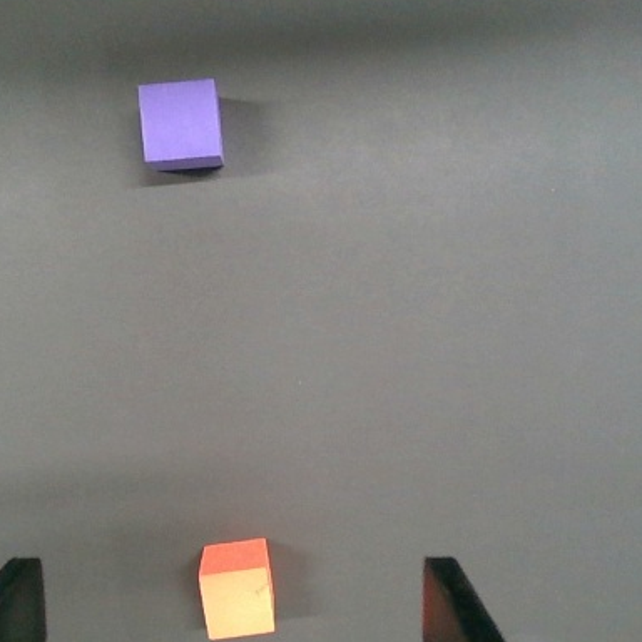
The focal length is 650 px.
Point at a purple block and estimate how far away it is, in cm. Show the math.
Location: (179, 111)
Edges: (177, 83), (184, 170)
Size in pixels = √((184 - 177)² + (170 - 83)²) = 87 px
Real size ≈ 6.8 cm
Distance from the camera = focal length · real size / size in pixels = 650 · 6.8 / 87 = 50.8 cm
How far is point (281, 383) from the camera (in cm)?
60.8
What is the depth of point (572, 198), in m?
0.585
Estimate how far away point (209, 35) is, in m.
0.563
